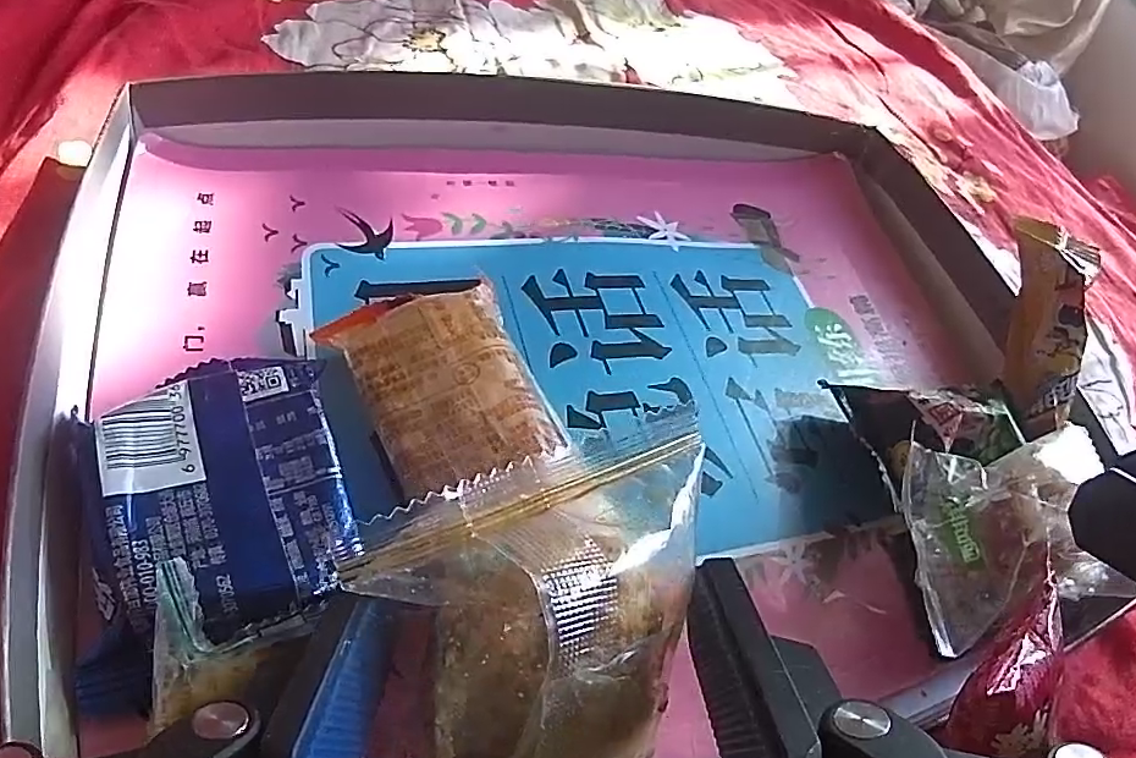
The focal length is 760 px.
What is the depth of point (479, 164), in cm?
25.7
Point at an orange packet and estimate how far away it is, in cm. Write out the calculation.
Location: (441, 389)
Endpoints: (371, 418), (515, 347)
Size in pixels = sqrt((515 - 371)**2 + (418 - 347)**2) = 161 px
Actual size ~ 3.7 cm
Distance = focal length * actual size / size in pixels = 760 * 3.7 / 161 = 17.5 cm
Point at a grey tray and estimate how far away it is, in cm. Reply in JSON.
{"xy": [99, 230], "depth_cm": 18.1}
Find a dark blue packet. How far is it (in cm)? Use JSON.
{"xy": [222, 485], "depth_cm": 13.6}
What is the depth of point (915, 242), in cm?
28.2
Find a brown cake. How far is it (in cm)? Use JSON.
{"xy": [553, 619], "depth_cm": 10.3}
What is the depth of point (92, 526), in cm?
12.3
